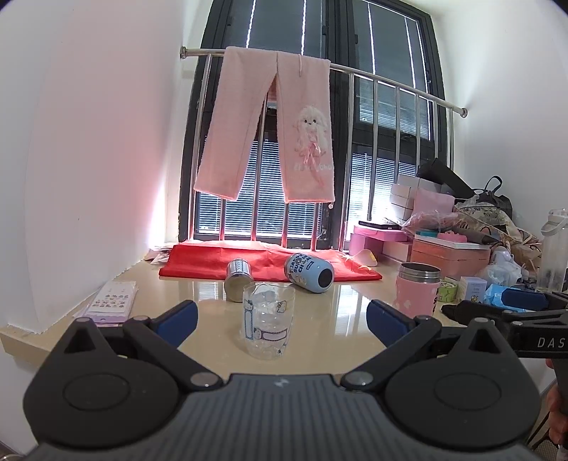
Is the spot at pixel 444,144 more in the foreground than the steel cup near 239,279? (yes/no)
no
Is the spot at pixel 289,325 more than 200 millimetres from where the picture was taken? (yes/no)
yes
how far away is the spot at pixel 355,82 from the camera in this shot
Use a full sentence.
Measured from the camera, the spot at pixel 355,82 is 112.5 centimetres away.
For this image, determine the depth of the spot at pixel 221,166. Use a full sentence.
In camera coordinates, the spot at pixel 221,166 has a depth of 95.1 centimetres.
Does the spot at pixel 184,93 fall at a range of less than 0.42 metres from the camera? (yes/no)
no
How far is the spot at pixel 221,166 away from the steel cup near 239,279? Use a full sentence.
The real-world distance between the spot at pixel 221,166 and the steel cup near 239,279 is approximately 56.4 centimetres.
